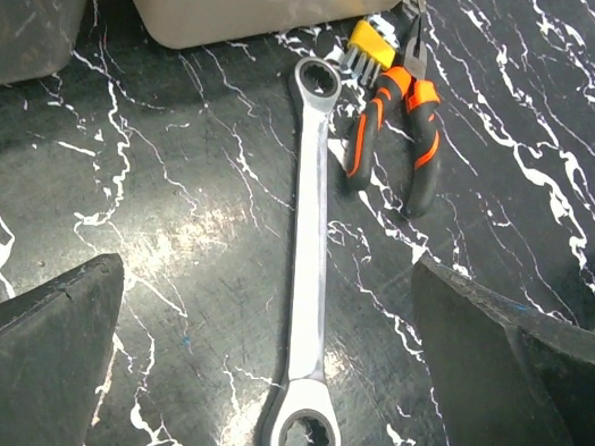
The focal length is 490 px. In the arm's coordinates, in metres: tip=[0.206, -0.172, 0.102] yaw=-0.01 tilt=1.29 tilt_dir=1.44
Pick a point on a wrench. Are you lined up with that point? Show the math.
Wrench: pixel (303, 402)
Spot straight below the gripper: (188, 316)
Error right in the image ≈ 0.053 m
Error up in the image ≈ -0.037 m
Image right, in the arm's axes = (cos(yaw), sin(yaw)) = (cos(-0.01), sin(-0.01)) = (1.000, -0.010)
Image up, in the arm's axes = (-sin(yaw), cos(yaw)) = (0.010, 1.000)
Move = error right × image right + error up × image up = 0.053 × (1.000, -0.010) + (-0.037) × (0.010, 1.000) = (0.053, -0.038) m
Goal = tip + move = (0.206, -0.172) + (0.053, -0.038) = (0.259, -0.210) m
Length of the move = √(0.053² + (-0.038)²) = 0.065 m
Lined up (within 0.02 m)? 0.065 ≥ 0.02, so no
